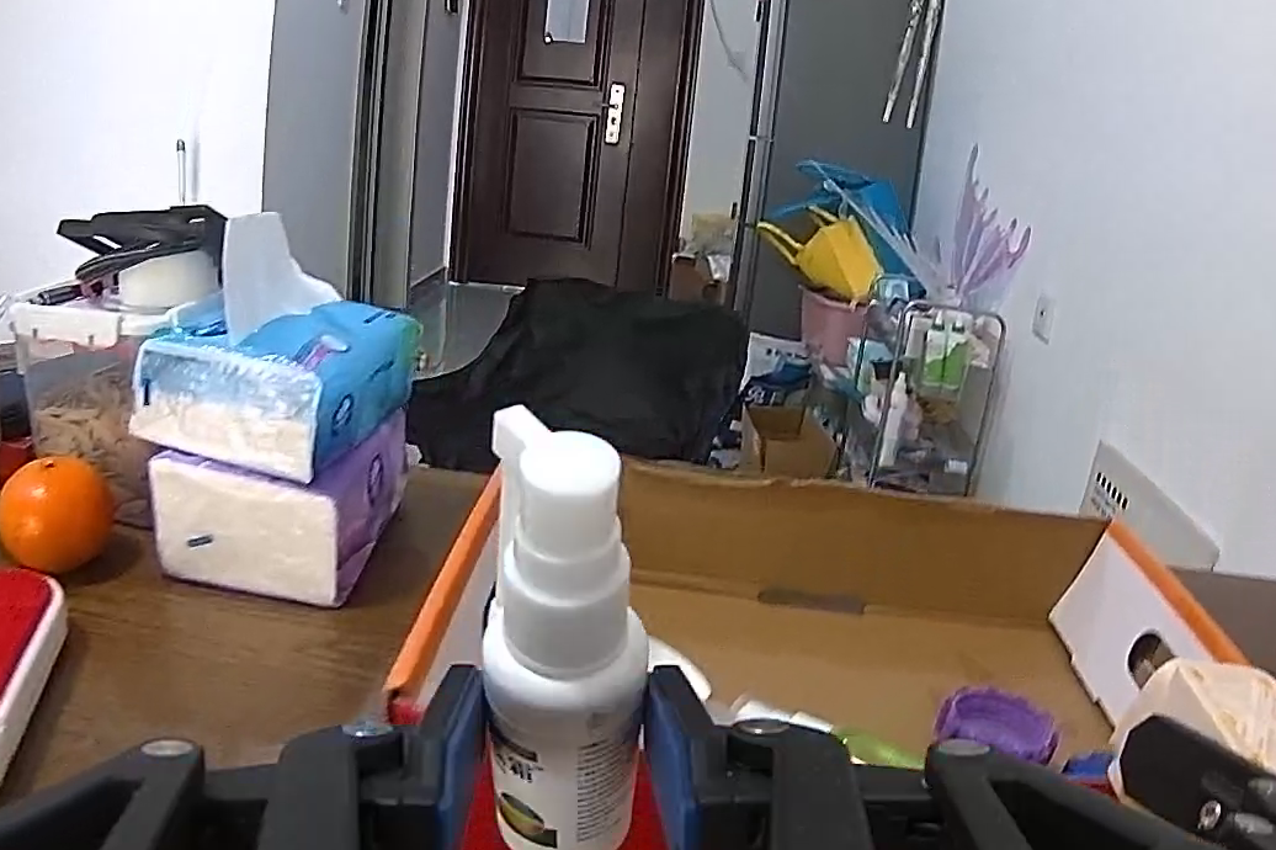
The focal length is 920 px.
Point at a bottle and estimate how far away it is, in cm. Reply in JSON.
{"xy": [562, 632], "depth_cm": 13.1}
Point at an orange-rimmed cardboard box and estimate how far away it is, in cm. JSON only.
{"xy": [843, 605], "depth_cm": 47.5}
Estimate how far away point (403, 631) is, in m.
0.42
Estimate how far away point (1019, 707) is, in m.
0.36
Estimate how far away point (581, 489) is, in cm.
12.4
